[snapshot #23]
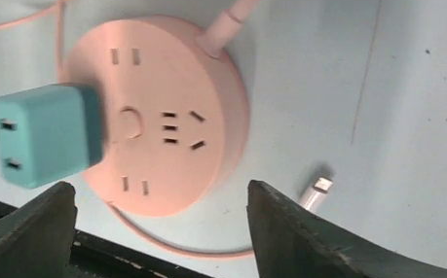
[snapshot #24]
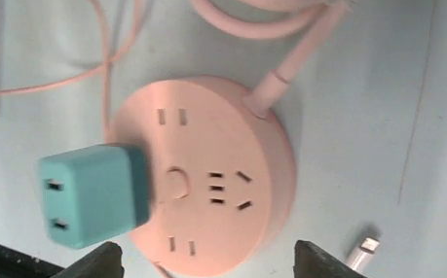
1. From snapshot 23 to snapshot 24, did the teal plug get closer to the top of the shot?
no
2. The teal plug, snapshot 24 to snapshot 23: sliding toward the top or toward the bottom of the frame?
toward the top
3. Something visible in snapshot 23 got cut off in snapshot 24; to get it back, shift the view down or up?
down
